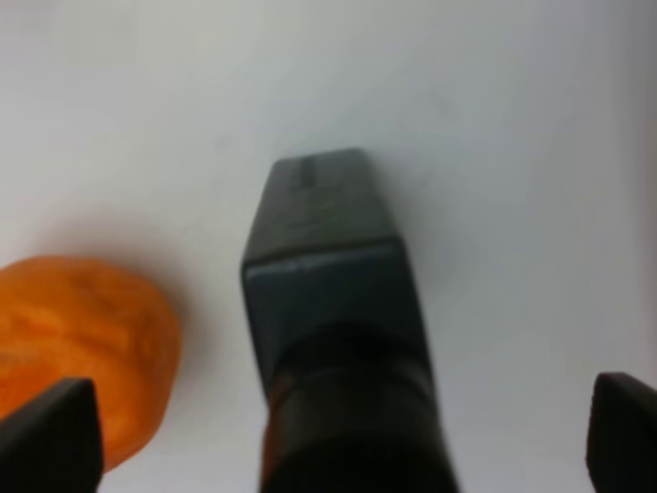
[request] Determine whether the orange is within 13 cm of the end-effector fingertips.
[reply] yes
